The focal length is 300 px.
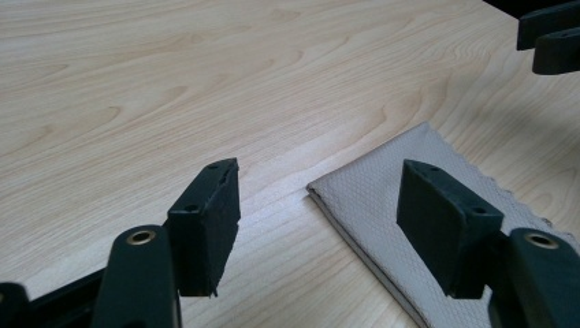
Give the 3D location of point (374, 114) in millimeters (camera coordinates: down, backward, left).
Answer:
(-42, -248, -70)

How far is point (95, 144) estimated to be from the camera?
191 mm

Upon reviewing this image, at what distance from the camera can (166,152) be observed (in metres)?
0.195

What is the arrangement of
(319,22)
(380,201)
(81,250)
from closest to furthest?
(81,250)
(380,201)
(319,22)

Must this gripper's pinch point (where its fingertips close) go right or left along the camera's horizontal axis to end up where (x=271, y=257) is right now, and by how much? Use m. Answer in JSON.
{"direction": "left", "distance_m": 0.020}

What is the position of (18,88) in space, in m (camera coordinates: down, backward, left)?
(-0.054, -0.209, 0.192)

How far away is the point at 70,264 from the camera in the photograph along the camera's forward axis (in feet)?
0.481

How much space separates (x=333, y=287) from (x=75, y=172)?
0.164 m

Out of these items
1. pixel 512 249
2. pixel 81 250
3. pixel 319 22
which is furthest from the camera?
pixel 319 22

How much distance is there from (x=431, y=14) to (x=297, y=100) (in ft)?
0.875

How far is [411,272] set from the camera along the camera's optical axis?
16.9 centimetres

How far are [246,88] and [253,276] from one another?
0.497 ft

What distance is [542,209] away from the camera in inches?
8.36

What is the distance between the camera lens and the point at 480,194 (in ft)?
0.695

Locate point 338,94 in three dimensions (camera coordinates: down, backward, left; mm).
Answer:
(-60, -256, -42)

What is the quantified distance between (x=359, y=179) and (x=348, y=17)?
237mm

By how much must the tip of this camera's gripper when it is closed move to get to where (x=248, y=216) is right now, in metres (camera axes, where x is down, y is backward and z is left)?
(0.024, -0.063, 0.034)

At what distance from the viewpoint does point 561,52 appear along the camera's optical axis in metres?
0.183

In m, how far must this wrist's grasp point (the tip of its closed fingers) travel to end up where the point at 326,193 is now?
0.069

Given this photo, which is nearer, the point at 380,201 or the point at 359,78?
the point at 380,201

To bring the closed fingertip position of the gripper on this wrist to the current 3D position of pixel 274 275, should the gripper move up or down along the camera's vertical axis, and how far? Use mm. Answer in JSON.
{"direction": "down", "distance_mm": 52}

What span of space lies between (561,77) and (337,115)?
11.41 inches

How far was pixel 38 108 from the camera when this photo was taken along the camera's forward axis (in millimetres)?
201

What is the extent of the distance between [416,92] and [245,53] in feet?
0.531

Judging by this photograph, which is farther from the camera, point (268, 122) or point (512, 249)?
point (268, 122)

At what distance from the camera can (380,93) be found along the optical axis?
0.873ft
